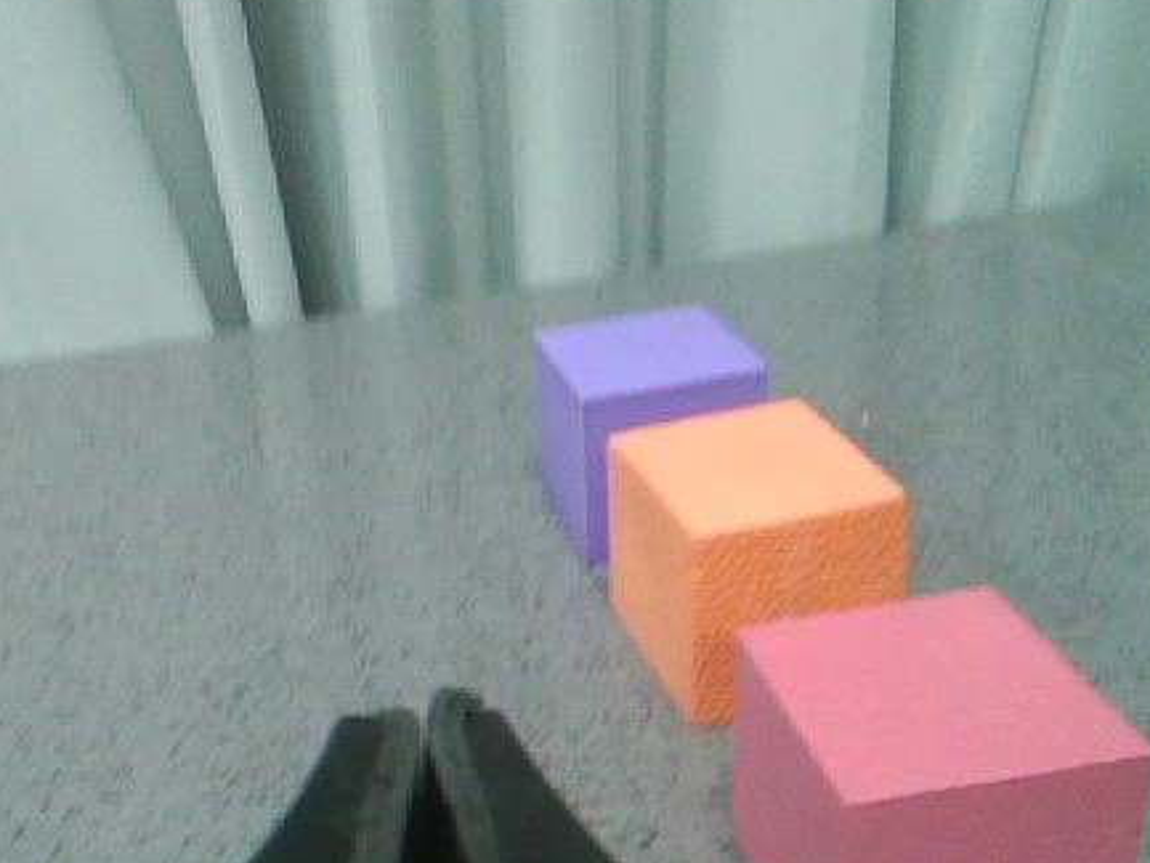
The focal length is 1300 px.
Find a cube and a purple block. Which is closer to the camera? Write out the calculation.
Cube: at (941, 792), depth ≈ 23.9 cm
Purple block: at (646, 367), depth ≈ 41.8 cm
Comparison: 23.9 < 41.8
Closer: cube
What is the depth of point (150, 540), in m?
0.476
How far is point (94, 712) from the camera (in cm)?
38.5
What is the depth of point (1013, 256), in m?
0.632
